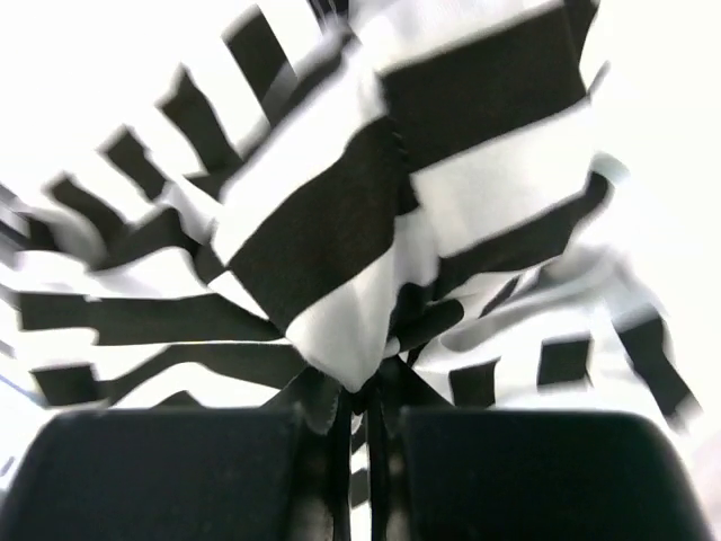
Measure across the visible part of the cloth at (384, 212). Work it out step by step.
Physical size ~ 29.6 cm
Endpoints: (19, 210), (635, 215)
Size in pixels = sqrt((635 - 19)**2 + (215 - 210)**2) = 616 px
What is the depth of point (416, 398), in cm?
8.4
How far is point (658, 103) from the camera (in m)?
0.191
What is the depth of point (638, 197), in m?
0.199
